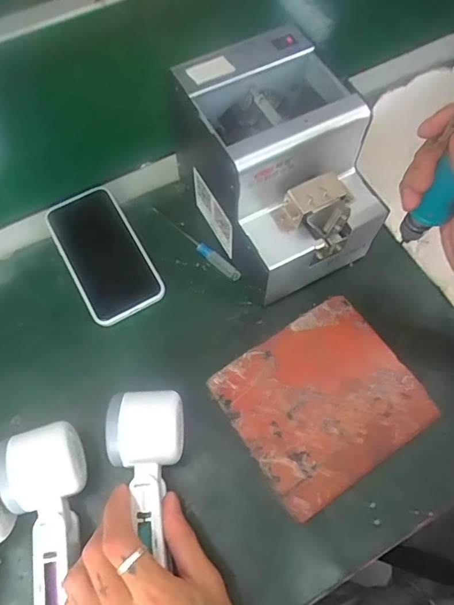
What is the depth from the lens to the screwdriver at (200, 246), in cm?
47.4
